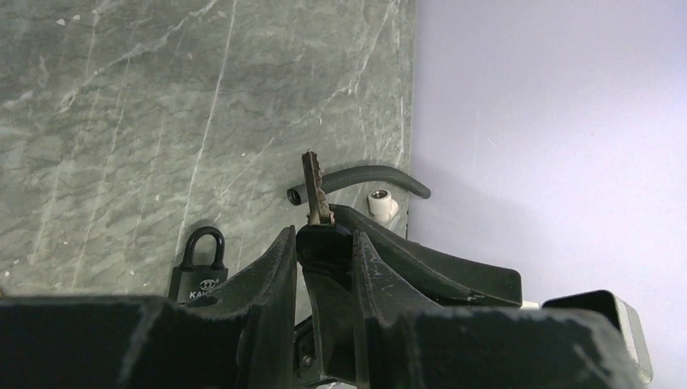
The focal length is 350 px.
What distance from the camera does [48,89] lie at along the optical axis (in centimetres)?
23.9

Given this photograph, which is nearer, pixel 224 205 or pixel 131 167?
pixel 131 167

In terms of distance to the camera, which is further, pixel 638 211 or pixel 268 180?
pixel 638 211

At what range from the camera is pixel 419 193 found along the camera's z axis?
70.2 cm

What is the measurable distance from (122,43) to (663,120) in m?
0.664

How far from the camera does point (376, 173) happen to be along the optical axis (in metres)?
0.558

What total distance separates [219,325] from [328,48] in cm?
45.8

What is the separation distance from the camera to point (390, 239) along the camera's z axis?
16.8 cm

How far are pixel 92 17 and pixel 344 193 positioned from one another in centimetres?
35.9

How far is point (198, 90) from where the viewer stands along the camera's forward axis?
0.325 m

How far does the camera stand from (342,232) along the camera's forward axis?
145 millimetres

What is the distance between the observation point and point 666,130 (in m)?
0.490

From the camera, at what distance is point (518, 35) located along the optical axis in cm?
57.5

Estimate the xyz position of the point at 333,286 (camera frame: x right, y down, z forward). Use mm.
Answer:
(-4, 37, 145)

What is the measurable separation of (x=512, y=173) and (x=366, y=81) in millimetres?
315

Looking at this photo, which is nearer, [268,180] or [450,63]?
[268,180]

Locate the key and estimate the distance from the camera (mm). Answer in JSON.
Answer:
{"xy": [313, 185], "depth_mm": 146}

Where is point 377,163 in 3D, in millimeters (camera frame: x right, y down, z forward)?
(58, -56, 593)
